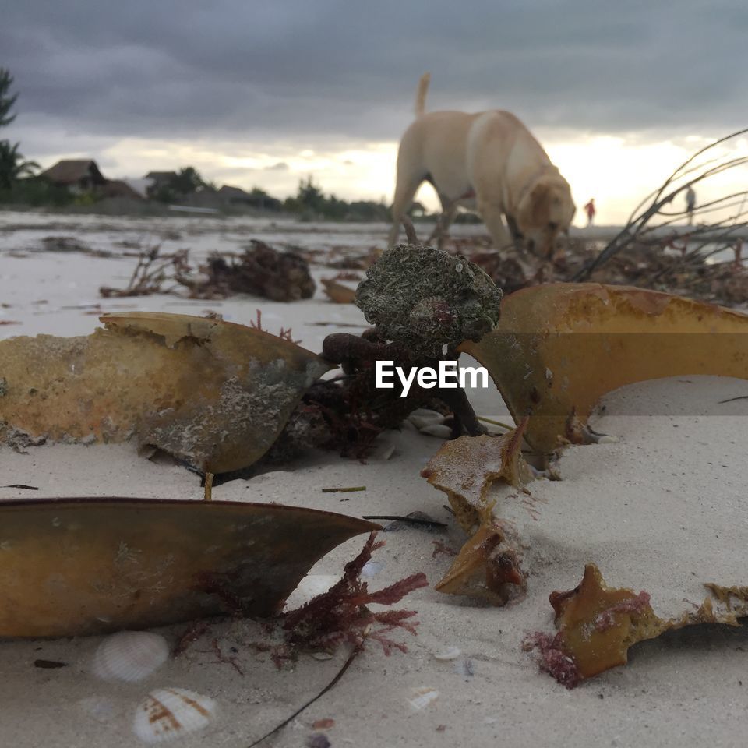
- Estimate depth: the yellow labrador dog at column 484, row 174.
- 426.1 cm
